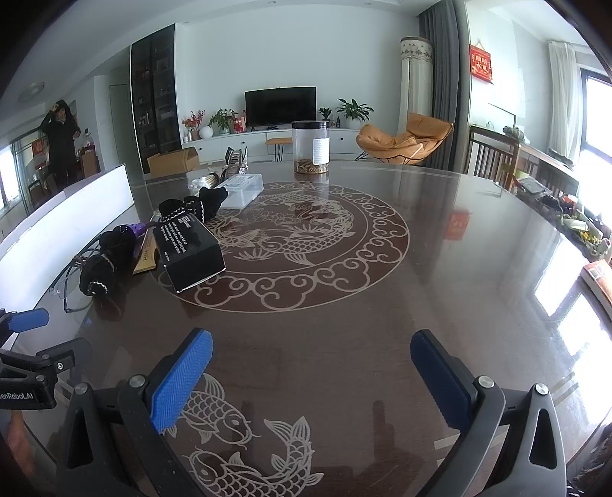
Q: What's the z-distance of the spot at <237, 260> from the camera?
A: 0.253 m.
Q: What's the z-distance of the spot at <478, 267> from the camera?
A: 0.236 m.
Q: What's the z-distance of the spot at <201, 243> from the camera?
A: 0.215 m.
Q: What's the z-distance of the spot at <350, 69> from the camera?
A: 2.219 m.
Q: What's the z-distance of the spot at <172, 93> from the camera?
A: 2.234 m.
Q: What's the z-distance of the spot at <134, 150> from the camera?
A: 2.666 m.
